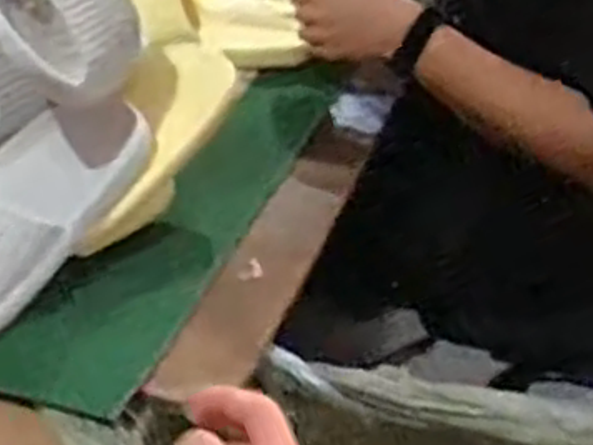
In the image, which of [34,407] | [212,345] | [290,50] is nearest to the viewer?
[34,407]

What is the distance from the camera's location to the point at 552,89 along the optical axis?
1175 millimetres

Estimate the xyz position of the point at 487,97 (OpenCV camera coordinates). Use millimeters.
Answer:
(216, -142, 1252)

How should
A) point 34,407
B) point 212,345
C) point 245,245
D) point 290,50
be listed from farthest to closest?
point 290,50, point 245,245, point 212,345, point 34,407

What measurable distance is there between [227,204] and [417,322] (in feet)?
1.775

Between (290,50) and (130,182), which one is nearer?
(130,182)

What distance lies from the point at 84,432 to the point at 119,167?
0.748 feet

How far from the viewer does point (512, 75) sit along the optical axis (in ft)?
3.924

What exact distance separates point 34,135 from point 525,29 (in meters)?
0.803

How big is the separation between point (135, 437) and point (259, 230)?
25.5 cm

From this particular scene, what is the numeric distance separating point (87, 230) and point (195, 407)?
0.724 feet

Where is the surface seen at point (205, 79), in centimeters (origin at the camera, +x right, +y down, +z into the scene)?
(-7.8, -12.3, 92.6)

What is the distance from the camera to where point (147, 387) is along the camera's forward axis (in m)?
0.714

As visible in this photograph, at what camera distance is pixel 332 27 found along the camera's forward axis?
44.97 inches

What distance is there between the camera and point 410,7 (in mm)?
1079

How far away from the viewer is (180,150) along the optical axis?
2.881 feet

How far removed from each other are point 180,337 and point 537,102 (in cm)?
60.0

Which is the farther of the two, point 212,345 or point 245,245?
point 245,245

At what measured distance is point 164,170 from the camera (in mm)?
863

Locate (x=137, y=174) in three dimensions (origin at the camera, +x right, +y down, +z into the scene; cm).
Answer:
(-12.5, -3.8, 84.0)

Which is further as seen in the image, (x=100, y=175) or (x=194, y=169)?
(x=194, y=169)

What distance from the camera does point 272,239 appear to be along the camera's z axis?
2.947 feet

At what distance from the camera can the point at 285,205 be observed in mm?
943
